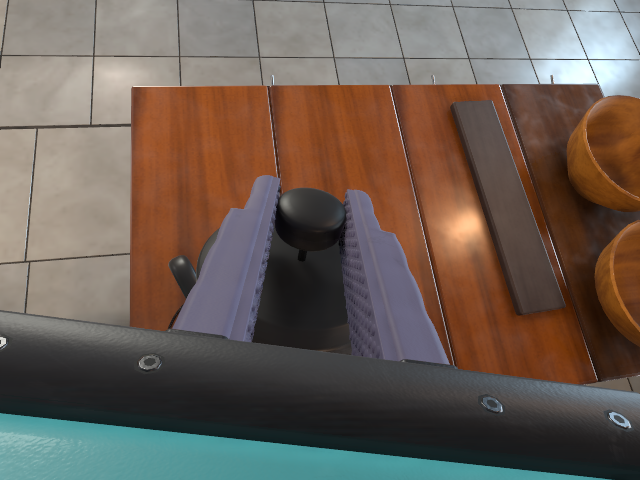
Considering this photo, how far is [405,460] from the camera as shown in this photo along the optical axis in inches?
2.44

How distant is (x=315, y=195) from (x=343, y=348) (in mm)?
67

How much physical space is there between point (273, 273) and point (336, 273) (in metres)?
0.030

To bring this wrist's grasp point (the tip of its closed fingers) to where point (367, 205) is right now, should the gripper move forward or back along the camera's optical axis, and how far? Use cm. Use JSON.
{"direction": "back", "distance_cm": 2.1}

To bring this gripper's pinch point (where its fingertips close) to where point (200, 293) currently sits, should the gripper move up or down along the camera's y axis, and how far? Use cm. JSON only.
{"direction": "down", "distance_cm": 3.0}

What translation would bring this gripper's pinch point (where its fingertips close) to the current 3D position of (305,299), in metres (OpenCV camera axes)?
(-0.002, 0.043, -0.018)

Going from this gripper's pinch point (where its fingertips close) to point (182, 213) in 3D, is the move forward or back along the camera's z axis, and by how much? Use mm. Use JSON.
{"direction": "forward", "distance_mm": 381}

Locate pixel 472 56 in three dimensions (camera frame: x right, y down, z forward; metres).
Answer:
(0.710, -0.854, 1.995)

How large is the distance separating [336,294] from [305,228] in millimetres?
37

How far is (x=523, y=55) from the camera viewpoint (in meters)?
2.050

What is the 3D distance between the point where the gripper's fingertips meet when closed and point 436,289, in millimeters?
445

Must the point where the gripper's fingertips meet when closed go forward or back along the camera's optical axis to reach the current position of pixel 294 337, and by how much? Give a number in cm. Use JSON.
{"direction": "back", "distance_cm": 3.2}

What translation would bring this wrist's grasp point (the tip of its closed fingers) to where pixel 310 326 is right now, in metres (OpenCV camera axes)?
(0.001, 0.052, -0.028)

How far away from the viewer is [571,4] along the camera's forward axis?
223.6 cm

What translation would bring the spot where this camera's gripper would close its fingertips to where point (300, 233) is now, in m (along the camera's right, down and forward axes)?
(-0.003, 0.014, -0.030)

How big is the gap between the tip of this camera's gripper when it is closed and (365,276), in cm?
8.3

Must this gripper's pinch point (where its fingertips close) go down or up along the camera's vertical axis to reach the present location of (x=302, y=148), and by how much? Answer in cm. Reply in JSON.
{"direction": "up", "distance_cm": 12.3}

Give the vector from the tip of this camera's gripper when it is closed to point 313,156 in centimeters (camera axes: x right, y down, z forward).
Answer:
(-0.5, -11.1, 44.5)

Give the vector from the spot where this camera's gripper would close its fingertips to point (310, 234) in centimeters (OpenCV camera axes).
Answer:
(0.1, 1.4, -3.0)

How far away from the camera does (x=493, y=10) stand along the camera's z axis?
212.6cm
